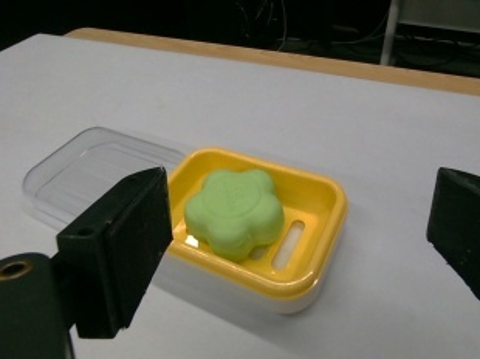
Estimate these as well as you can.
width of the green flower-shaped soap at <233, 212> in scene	6 cm
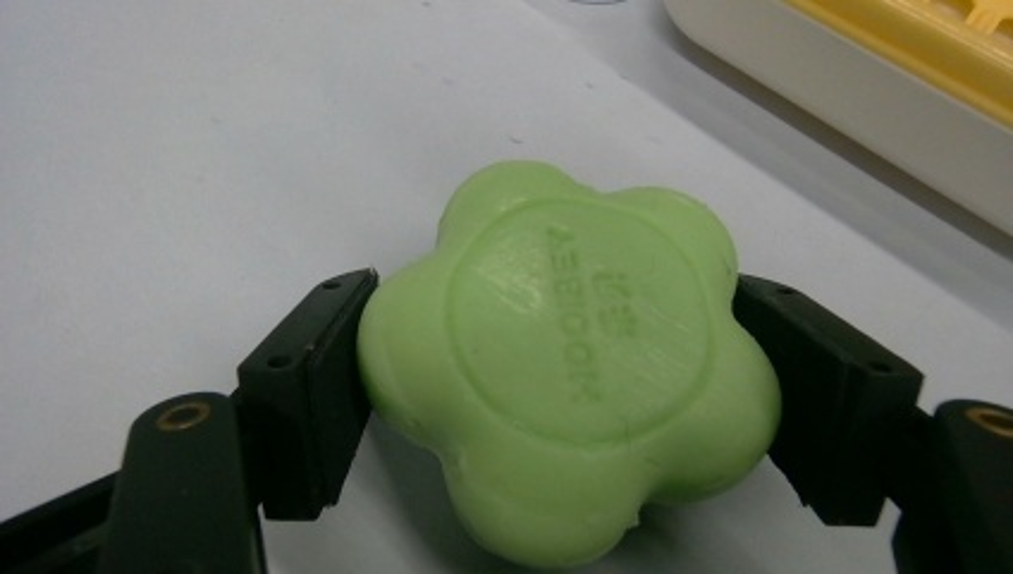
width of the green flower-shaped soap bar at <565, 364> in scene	5 cm
